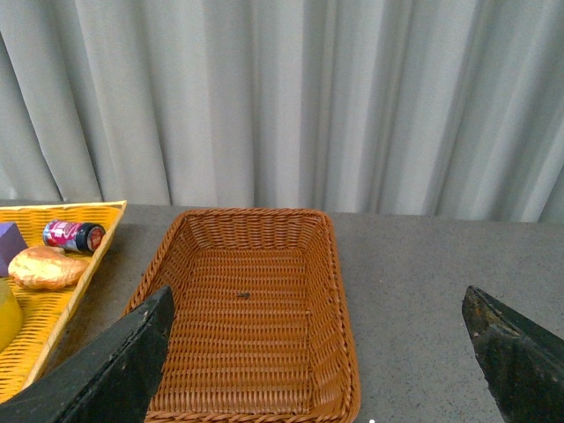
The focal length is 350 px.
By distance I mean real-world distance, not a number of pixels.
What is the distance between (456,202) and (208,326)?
1.794 feet

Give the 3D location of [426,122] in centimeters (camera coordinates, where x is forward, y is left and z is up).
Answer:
(61.2, -25.1, 16.4)

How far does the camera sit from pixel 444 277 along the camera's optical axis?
53.6 cm

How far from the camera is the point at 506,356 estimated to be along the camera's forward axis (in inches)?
3.23

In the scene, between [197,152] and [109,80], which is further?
[197,152]

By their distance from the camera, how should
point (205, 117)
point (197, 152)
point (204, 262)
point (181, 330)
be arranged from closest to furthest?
point (181, 330) → point (204, 262) → point (205, 117) → point (197, 152)

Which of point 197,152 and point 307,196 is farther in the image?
point 307,196

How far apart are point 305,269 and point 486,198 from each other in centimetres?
40.0

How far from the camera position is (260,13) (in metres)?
0.54

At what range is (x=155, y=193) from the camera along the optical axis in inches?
27.62

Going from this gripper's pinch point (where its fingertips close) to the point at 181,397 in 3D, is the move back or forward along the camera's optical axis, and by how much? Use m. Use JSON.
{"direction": "forward", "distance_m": 0.247}

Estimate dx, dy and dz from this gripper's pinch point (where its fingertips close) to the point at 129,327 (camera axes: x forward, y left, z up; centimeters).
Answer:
(-2.2, 4.2, -0.3)

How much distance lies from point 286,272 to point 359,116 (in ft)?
0.99

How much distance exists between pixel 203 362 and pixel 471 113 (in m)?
0.60

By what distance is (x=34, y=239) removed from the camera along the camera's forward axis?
0.59m

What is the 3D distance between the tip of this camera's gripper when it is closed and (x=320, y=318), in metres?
0.33

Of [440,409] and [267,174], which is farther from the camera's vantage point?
[267,174]

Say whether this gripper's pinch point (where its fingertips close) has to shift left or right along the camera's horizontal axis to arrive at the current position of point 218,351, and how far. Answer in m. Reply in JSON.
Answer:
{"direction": "left", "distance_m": 0.081}

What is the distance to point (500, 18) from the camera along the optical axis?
54.1 centimetres

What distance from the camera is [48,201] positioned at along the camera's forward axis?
0.72 metres

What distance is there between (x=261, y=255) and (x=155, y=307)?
47.1 cm

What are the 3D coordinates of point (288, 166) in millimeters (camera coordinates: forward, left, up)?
(661, -12, 93)

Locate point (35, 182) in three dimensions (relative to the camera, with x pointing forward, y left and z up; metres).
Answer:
(0.701, 0.497, 0.066)

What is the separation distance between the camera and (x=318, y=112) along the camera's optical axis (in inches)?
24.86

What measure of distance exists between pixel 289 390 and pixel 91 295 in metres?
0.31

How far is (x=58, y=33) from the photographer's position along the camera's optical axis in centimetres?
56.9

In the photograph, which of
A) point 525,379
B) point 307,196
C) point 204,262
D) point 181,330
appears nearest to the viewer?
point 525,379
